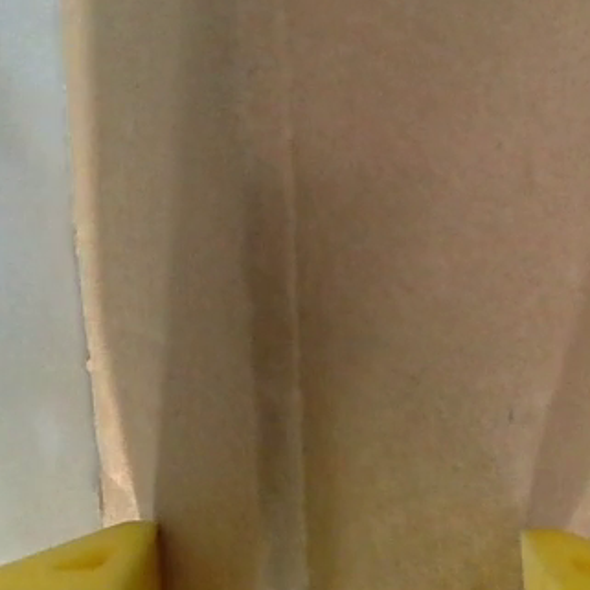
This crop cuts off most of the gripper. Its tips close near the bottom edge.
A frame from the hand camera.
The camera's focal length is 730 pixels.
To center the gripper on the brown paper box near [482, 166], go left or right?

Right.

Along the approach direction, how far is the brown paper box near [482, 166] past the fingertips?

1.6 cm.

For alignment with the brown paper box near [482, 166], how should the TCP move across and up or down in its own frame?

Right 1.7 cm; up 4.8 cm.

